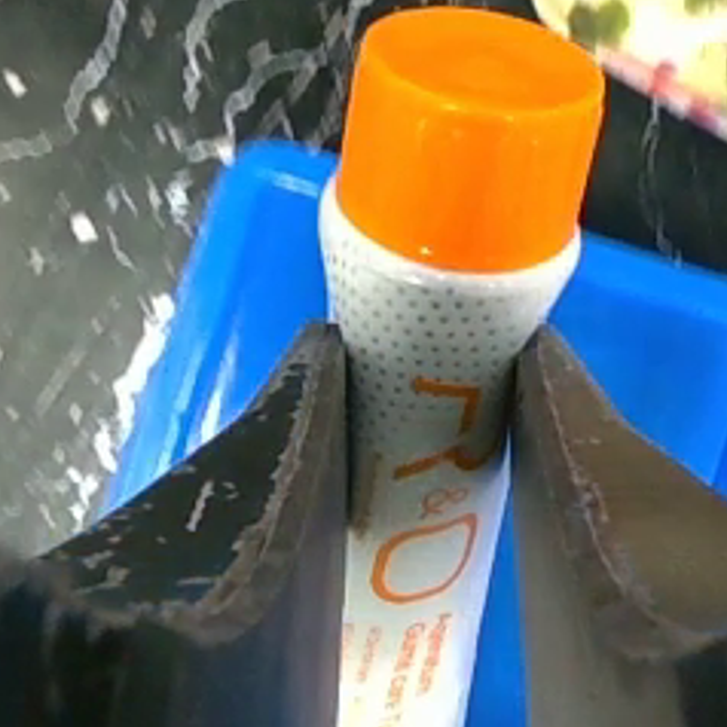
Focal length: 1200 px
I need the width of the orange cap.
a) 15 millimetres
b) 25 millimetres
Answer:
b) 25 millimetres
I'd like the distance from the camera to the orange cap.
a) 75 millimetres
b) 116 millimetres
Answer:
b) 116 millimetres
